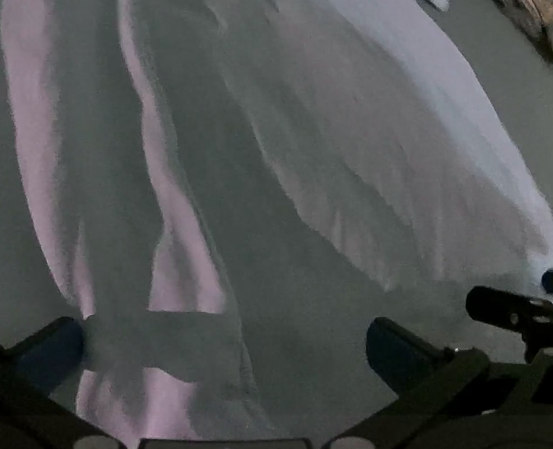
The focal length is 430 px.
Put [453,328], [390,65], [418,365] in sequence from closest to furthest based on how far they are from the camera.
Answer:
[418,365]
[453,328]
[390,65]

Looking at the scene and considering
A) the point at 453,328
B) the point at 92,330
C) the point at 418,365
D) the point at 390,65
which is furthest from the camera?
the point at 390,65

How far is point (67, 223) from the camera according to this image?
14.7cm

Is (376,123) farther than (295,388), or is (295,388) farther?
(376,123)

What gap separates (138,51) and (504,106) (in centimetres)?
35.5

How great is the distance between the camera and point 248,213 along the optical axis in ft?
0.622

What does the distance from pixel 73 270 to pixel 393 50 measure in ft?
0.904

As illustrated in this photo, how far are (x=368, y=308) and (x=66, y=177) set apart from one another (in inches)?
5.77

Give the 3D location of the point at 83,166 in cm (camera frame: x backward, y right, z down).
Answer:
(-15.8, -7.6, -2.3)

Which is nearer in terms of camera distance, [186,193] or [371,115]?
[186,193]

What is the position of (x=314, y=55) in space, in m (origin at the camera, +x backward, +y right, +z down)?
(-0.258, 0.026, -0.106)

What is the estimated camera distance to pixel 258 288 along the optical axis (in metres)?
0.178

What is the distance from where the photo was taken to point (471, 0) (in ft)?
1.550

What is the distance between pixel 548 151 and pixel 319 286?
365 mm

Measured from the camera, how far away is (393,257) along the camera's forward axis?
22.0 centimetres

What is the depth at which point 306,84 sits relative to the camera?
24.3 cm

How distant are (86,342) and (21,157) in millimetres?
79

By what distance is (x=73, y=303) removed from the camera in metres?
0.139

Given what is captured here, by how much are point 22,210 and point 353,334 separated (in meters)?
0.151

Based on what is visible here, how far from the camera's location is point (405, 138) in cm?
26.2

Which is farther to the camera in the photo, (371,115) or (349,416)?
(371,115)

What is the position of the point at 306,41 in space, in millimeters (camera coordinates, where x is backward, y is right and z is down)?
(-261, 22, -118)

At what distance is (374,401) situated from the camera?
0.602 ft
